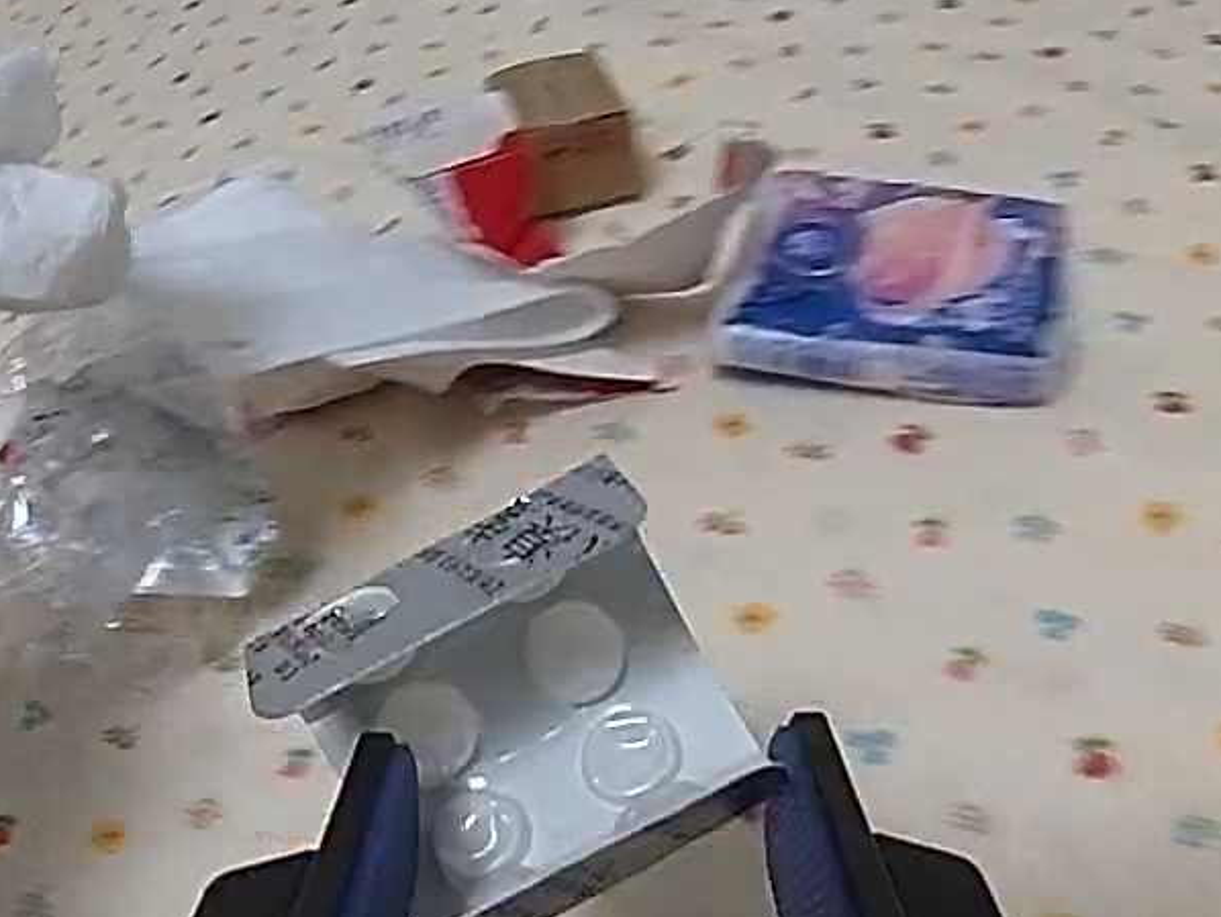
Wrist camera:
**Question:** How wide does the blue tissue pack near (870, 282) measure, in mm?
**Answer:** Approximately 70 millimeters.

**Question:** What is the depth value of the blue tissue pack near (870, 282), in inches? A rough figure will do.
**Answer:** It's about 10 inches away.

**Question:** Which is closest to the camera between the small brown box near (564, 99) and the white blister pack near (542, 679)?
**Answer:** The white blister pack is the nearer one.

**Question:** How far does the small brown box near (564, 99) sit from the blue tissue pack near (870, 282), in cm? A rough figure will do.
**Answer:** They're about 11 centimeters apart.

